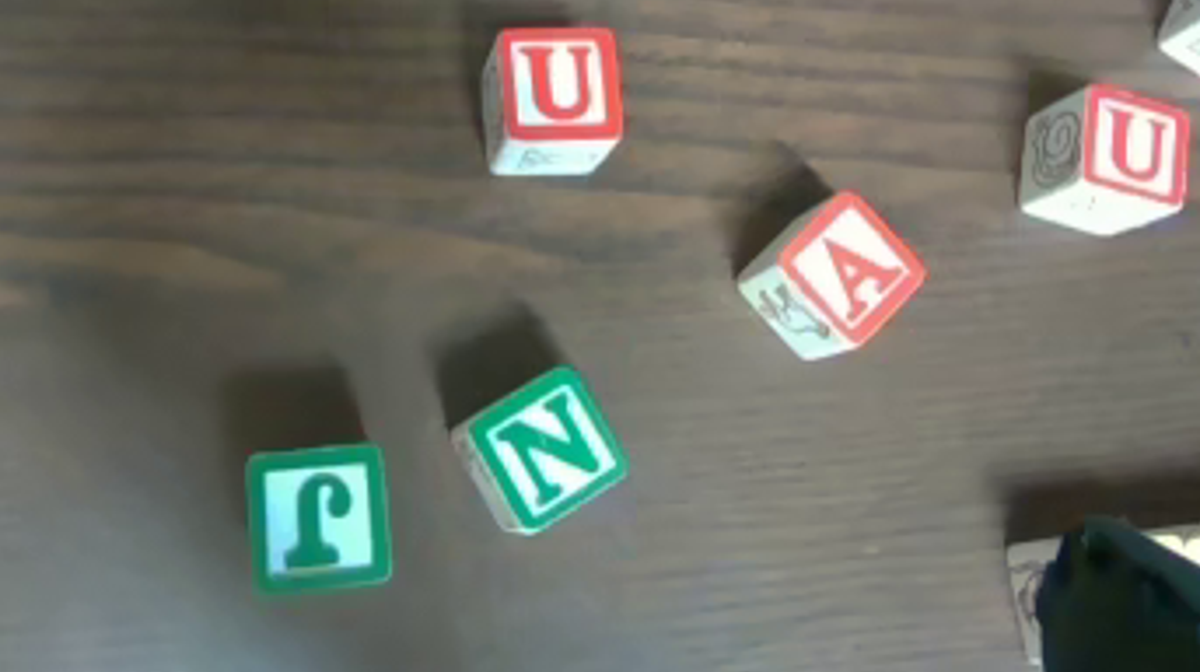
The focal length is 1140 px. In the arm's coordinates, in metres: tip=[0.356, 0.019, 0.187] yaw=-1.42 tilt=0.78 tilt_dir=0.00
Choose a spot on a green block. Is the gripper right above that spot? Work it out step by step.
Green block: pixel (316, 484)
Spot straight below the gripper: (359, 564)
Error right in the image ≈ -0.011 m
Error up in the image ≈ 0.017 m
Image right, in the arm's axes = (cos(yaw), sin(yaw)) = (cos(-1.42), sin(-1.42)) = (0.150, -0.989)
Image up, in the arm's axes = (-sin(yaw), cos(yaw)) = (0.989, 0.150)
Move = error right * image right + error up * image up = -0.011 * (0.150, -0.989) + 0.017 * (0.989, 0.150) = (0.015, 0.013) m
Goal = tip + move = (0.356, 0.019) + (0.015, 0.013) = (0.371, 0.032) m
Distance to move = sqrt(0.015^2 + 0.013^2) = 0.01985 m
Lined up (within 0.02 m)? 0.01985 < 0.02, so yes
